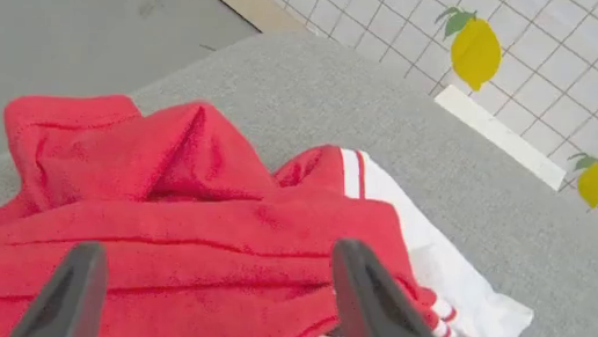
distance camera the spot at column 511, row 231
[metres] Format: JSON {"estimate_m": 0.370}
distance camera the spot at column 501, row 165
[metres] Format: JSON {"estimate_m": 0.427}
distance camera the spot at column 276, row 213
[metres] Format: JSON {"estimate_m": 0.174}
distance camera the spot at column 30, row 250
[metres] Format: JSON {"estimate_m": 0.168}
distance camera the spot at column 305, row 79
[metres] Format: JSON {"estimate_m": 0.421}
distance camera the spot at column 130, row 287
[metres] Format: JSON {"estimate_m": 0.163}
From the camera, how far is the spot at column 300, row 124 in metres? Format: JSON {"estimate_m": 0.371}
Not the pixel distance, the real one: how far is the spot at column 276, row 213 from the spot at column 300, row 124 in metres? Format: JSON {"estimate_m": 0.201}
